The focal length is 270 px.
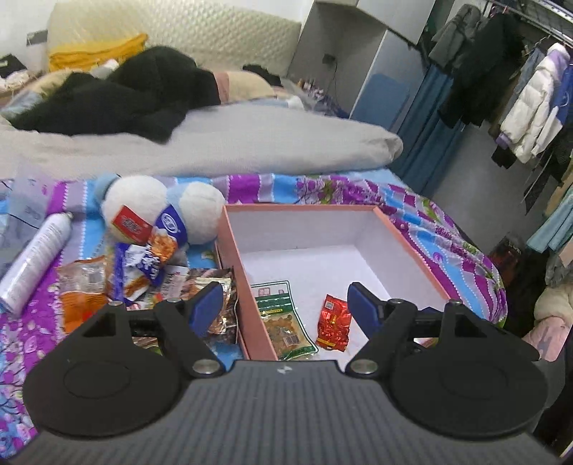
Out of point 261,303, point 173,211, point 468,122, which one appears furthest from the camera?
point 468,122

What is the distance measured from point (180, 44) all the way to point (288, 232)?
162.9 centimetres

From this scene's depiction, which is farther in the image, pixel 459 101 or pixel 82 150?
pixel 459 101

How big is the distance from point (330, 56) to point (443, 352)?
240.1 cm

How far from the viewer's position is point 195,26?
1.335 m

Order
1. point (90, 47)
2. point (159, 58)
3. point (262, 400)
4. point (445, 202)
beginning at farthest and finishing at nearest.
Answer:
point (445, 202) > point (90, 47) > point (159, 58) > point (262, 400)

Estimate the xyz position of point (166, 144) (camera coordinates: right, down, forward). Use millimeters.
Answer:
(-317, -211, 638)

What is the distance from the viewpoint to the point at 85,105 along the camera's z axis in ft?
1.671

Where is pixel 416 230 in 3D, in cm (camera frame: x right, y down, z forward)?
(39.3, 1.7, 74.4)

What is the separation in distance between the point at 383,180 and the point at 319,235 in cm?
59.3

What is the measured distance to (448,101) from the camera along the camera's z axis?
1247 mm

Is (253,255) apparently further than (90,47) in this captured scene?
No

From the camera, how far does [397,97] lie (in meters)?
1.608

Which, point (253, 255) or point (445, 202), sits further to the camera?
point (445, 202)

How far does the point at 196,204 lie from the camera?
1.433ft

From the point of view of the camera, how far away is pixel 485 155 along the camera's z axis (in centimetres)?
179.8

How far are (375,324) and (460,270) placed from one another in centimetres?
75.2

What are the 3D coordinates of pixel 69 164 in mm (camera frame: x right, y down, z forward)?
(-492, -136, 449)

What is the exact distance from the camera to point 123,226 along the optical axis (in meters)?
0.387

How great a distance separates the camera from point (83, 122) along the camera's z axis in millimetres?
519

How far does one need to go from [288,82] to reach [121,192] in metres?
1.532

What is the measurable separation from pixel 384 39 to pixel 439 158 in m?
1.167

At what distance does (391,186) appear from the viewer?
959mm
